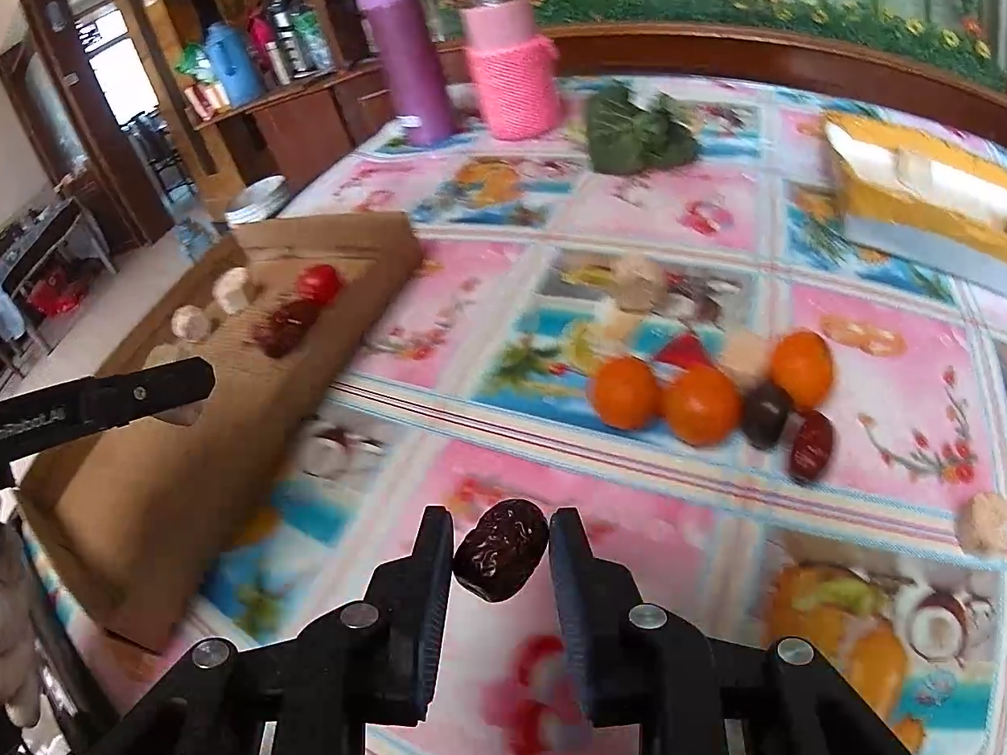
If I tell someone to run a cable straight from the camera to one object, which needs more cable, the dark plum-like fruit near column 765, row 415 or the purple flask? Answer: the purple flask
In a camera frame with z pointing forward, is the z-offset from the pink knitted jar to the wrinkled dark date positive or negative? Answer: negative
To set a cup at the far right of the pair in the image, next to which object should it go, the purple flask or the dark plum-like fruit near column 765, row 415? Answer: the dark plum-like fruit
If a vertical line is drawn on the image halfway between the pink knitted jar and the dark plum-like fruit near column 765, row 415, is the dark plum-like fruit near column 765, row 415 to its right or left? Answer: right
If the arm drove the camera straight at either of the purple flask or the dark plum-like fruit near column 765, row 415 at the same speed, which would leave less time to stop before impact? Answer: the dark plum-like fruit
